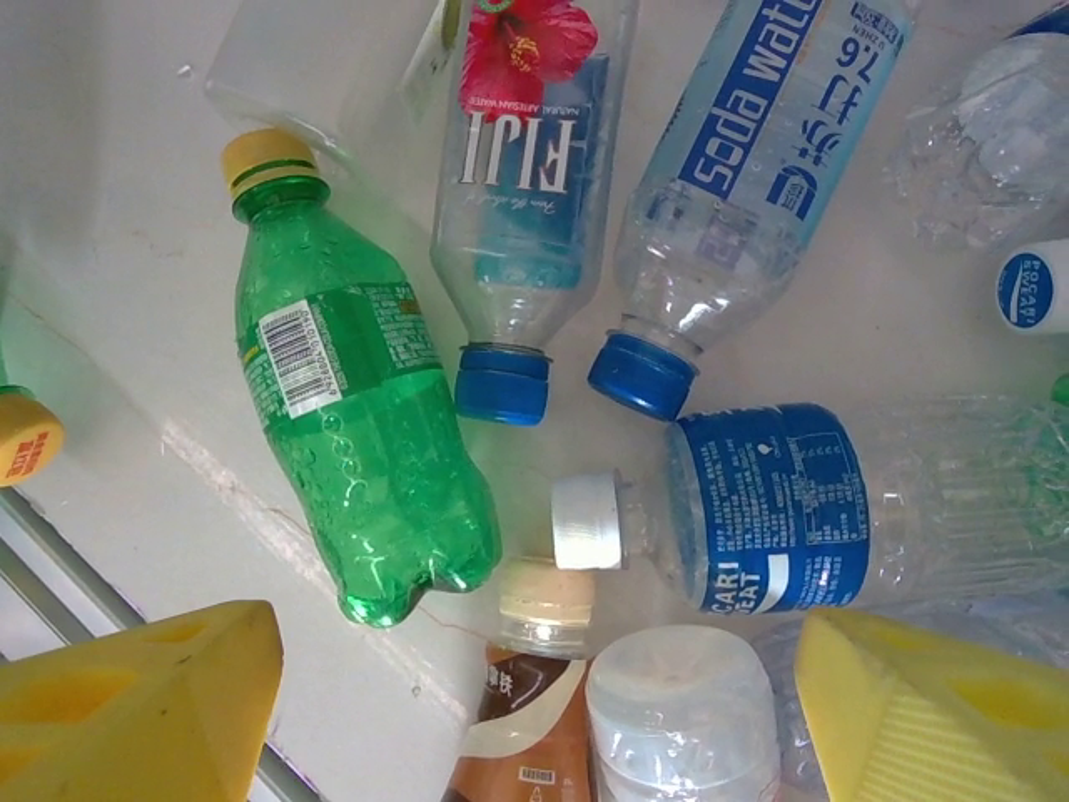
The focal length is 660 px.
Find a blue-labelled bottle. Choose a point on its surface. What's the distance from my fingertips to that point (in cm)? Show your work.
Where the fingertips would meet: pixel (540, 635), depth ≈ 9.4 cm
Blue-labelled bottle: pixel (789, 79), depth ≈ 19.2 cm
Ahead = object depth − fingertip depth = 19.2 − 9.4 = 9.8 cm
Right of the fingertips ≈ 7.5 cm
Down from the fingertips ≈ -12.8 cm
Straight-line distance = √(ahead² + right² + down²) = √(9.8² + 7.5² + (-12.8)²) = 17.8 cm
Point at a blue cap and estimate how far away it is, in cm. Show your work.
Position in the image: (643, 376)
Edges: (597, 357), (687, 395)
Size in the image = √((687 − 597)² + (395 − 357)²) = 98 px
Physical size ≈ 3.1 cm
Depth = focal length × physical size ÷ size in the image = 660 × 3.1 ÷ 98 = 20.9 cm
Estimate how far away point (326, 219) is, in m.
0.212
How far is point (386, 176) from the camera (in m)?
0.249
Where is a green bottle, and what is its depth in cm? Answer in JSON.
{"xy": [339, 360], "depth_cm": 18.8}
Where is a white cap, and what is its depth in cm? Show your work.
Position in the image: (588, 542)
Edges: (583, 475), (589, 568)
Size in the image = √((589 − 583)² + (568 − 475)²) = 93 px
Physical size ≈ 2.9 cm
Depth = focal length × physical size ÷ size in the image = 660 × 2.9 ÷ 93 = 20.6 cm
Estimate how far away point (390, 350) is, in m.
0.196
